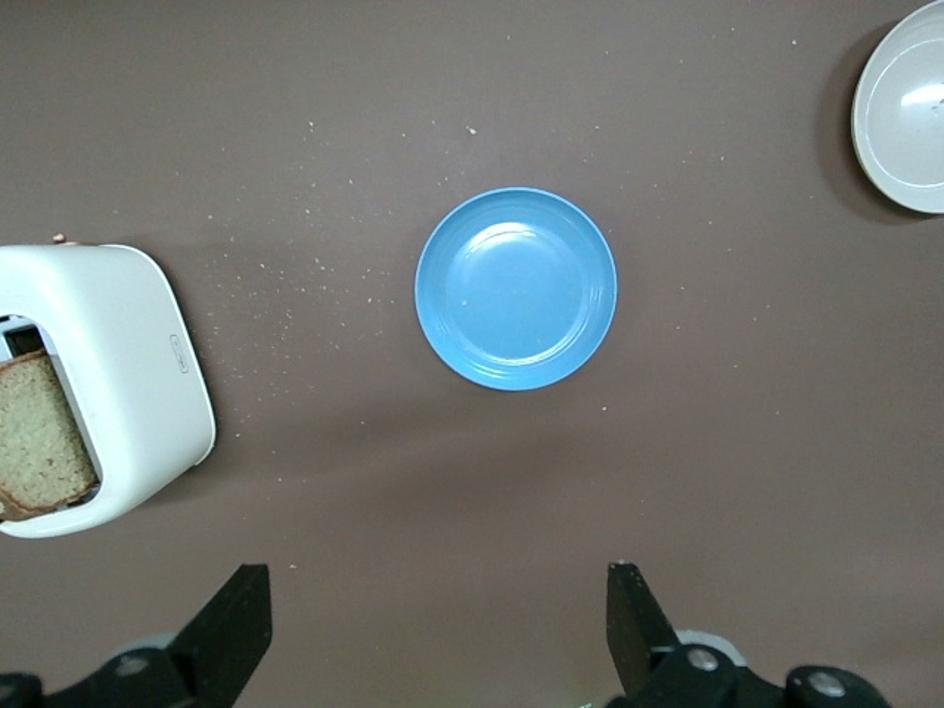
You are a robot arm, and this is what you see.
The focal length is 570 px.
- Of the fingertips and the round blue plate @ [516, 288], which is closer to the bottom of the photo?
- The fingertips are nearer the bottom of the photo than the round blue plate @ [516, 288].
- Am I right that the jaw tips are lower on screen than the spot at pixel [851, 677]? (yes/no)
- No.
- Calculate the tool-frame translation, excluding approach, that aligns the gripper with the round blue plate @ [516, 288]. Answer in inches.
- The sideways and vertical offset from the gripper's axis to the round blue plate @ [516, 288] is 2 inches right and 4 inches up.
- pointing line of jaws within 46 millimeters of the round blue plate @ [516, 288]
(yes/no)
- No.
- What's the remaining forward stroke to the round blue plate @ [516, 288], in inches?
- The round blue plate @ [516, 288] is 17 inches ahead.
